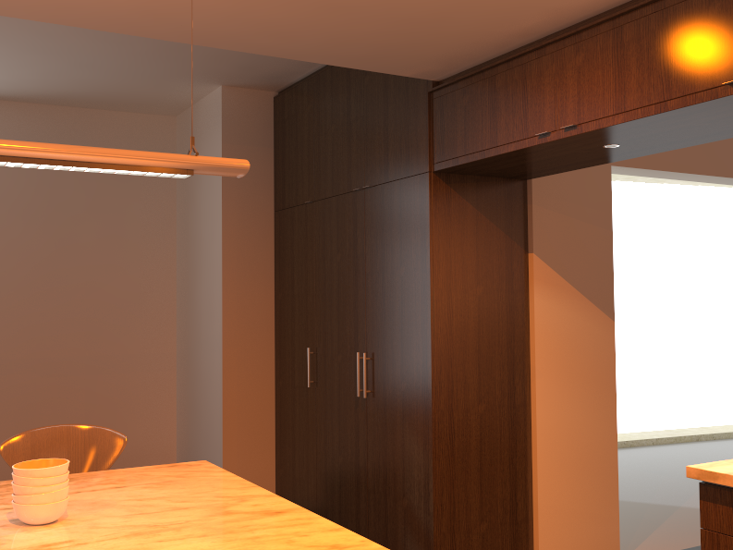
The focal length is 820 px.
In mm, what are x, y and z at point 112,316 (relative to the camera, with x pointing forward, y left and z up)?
(6270, 1962, -321)

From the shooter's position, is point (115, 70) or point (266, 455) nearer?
point (115, 70)

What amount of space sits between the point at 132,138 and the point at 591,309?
3.78m

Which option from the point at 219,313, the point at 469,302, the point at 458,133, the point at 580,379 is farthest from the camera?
the point at 219,313

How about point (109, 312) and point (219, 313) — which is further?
point (109, 312)

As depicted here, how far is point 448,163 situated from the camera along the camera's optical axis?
404 centimetres

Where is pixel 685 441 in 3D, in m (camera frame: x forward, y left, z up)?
(8.70, -3.34, -1.74)

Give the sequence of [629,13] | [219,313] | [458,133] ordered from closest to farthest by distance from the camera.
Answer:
[629,13] < [458,133] < [219,313]

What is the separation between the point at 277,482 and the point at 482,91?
3196 mm

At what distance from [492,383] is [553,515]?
31.9 inches

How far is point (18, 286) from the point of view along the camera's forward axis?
19.6 ft

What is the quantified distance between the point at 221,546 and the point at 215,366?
3.90m

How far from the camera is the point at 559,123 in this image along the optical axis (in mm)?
3379

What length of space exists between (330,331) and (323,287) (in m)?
0.29

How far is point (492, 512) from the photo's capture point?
4275mm

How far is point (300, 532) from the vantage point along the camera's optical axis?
1.97 metres

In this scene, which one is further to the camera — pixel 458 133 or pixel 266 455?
pixel 266 455

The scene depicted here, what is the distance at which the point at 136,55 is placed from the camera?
495 centimetres

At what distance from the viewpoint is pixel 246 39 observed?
11.3 ft

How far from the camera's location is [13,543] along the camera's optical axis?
188 cm

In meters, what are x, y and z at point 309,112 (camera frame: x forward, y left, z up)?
(5.35, 0.38, 1.06)

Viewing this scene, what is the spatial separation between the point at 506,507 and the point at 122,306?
3434 millimetres

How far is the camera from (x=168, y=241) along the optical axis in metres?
6.49
